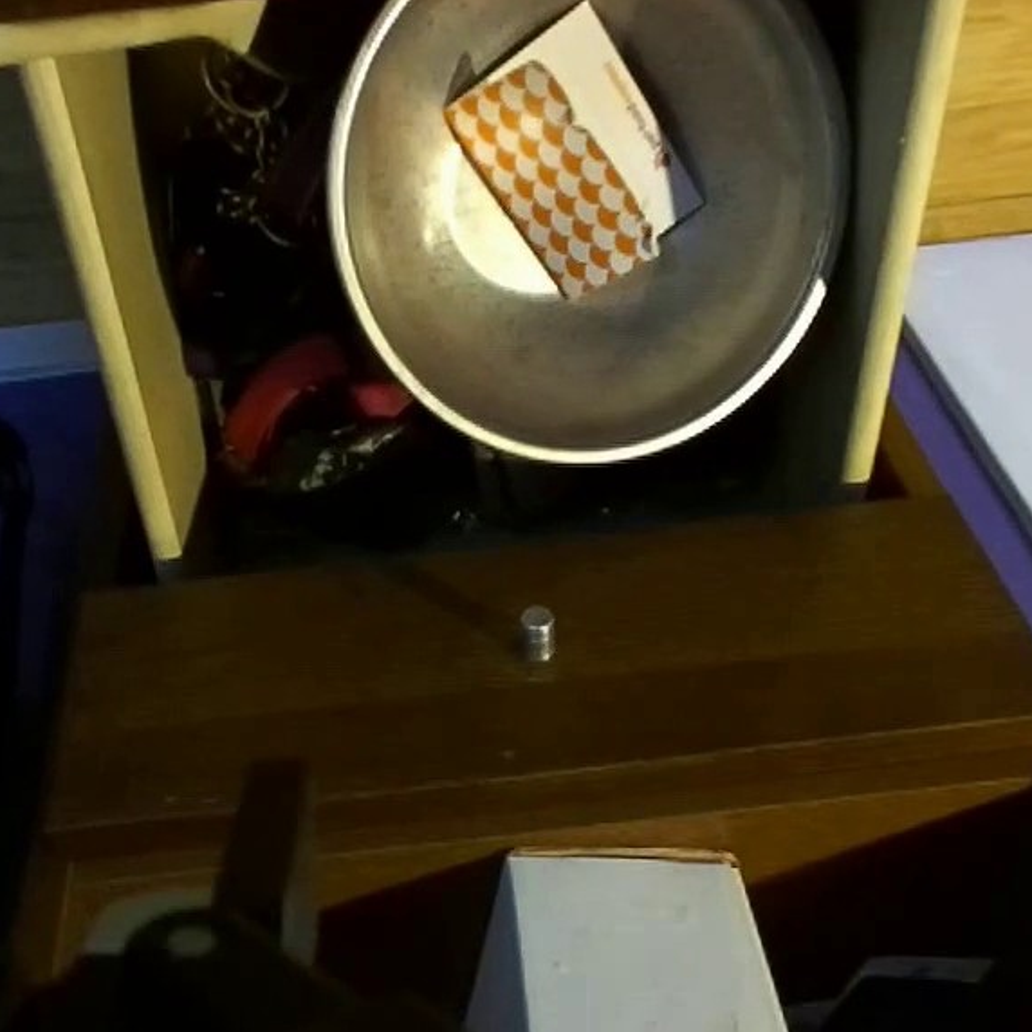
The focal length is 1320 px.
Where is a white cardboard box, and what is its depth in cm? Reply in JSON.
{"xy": [650, 971], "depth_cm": 41.9}
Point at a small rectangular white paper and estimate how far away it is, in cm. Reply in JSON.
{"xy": [625, 105], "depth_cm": 52.5}
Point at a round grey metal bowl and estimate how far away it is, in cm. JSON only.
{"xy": [737, 266], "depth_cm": 53.0}
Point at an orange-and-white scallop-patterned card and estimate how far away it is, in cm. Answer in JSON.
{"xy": [549, 186], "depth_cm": 53.0}
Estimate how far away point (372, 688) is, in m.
0.48
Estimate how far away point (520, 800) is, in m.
0.44
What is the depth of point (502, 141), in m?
0.53
